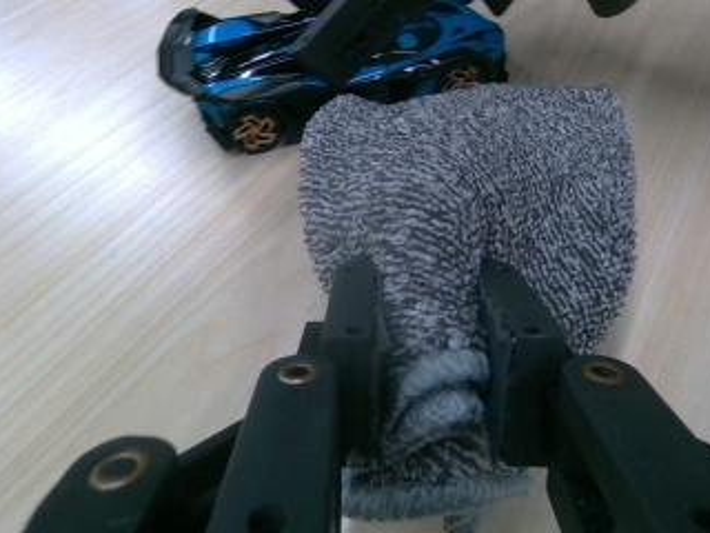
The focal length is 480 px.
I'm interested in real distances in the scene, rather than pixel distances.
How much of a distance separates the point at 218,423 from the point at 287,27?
0.538 ft

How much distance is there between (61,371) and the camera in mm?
157

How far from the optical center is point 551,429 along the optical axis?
74 mm

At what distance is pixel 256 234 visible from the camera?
0.601ft

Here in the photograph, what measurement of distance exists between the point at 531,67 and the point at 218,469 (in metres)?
0.229

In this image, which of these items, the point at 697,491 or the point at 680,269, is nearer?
the point at 697,491

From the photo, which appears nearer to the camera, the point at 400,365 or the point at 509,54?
the point at 400,365

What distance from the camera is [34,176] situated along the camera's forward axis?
214 millimetres

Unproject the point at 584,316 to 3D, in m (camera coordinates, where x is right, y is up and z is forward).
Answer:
(0.050, -0.011, 0.101)

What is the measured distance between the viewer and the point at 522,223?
10.4 centimetres

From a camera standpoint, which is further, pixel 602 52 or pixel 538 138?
pixel 602 52

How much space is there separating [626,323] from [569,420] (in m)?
0.101

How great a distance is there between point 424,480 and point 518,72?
8.07 inches

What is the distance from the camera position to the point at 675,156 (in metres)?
0.187

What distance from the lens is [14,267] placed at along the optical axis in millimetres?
185

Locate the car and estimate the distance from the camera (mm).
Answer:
(249, 69), 198 mm

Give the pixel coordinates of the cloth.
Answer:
(473, 209)

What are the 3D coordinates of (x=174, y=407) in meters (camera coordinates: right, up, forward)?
(-0.054, -0.042, 0.147)

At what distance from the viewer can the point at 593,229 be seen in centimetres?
10.5
